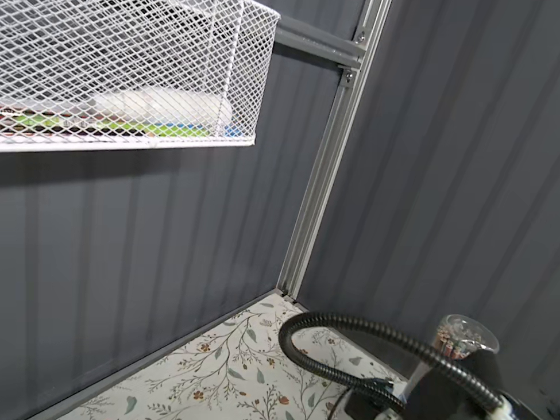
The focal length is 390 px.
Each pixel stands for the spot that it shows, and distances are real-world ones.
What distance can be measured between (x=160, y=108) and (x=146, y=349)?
403 mm

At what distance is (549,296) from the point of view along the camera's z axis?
602 millimetres

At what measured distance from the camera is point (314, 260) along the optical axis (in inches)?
32.80

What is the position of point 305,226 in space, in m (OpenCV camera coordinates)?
(0.050, 0.034, 0.810)

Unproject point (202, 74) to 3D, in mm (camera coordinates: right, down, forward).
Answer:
(-68, -107, 339)

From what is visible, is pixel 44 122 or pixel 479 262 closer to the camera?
pixel 44 122

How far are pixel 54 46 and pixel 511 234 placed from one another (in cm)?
63.8

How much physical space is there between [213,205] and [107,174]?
18.9 centimetres

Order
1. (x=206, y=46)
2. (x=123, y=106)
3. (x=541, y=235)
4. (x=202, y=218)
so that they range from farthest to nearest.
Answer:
(x=541, y=235) → (x=202, y=218) → (x=206, y=46) → (x=123, y=106)

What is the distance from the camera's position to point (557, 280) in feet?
1.949

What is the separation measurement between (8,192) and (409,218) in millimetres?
602

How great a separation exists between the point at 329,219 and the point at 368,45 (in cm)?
30.2

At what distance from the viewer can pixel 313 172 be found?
776mm

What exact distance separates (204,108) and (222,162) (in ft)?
0.704

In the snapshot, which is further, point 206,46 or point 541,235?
point 541,235

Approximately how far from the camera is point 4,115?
0.711ft

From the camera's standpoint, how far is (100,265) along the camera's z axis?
44.2 cm

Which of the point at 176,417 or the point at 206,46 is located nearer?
the point at 206,46

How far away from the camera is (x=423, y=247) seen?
2.294 feet

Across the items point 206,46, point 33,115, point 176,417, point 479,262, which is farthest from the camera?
point 479,262

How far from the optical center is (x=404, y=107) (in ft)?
2.260

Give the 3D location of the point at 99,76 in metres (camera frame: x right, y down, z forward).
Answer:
(-0.135, -0.092, 0.287)

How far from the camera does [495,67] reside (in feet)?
2.001
